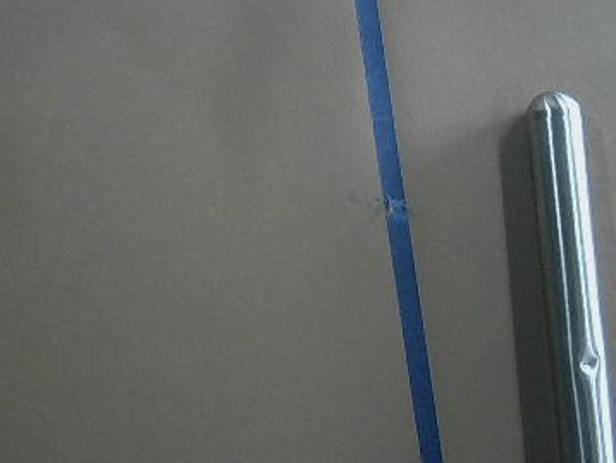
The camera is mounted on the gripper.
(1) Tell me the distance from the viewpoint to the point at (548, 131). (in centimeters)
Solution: Close to 34.1 cm.
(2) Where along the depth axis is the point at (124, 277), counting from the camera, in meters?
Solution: It's 0.375 m away.
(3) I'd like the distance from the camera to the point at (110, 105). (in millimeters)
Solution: That's 369 mm.
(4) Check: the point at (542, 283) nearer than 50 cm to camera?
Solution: Yes
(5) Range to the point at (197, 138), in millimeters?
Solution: The depth is 367 mm.
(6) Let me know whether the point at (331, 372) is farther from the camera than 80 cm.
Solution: No
